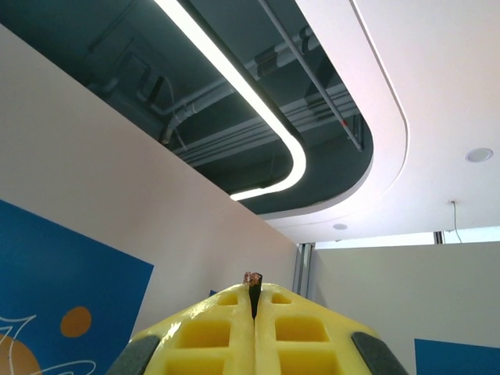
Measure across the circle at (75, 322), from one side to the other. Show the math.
True size ≈ 3.3 cm
Edge pixels: (66, 313), (85, 332)
Apparent size = √((85 - 66)² + (332 - 313)²) = 27 px
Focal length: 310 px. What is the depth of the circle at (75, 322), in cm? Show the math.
Depth = focal length · true size / apparent size = 310 · 3.3 / 27 = 37.9 cm
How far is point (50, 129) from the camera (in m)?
0.381
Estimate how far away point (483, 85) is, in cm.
149.1
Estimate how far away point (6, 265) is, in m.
0.322
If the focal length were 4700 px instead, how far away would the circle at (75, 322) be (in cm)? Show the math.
Depth = focal length · true size / apparent size = 4700 · 3.3 / 27 = 574.4 cm
